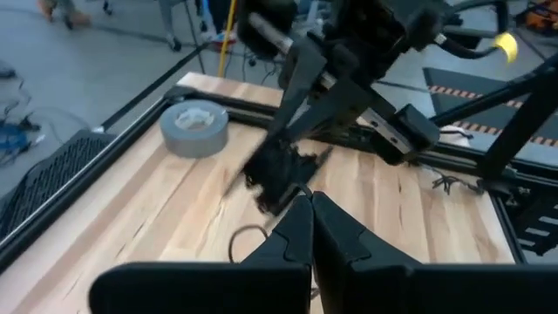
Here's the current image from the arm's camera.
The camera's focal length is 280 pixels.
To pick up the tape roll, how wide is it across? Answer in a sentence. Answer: That'd be about 12.4 cm.
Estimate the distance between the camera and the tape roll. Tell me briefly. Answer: About 57.9 cm from the camera.
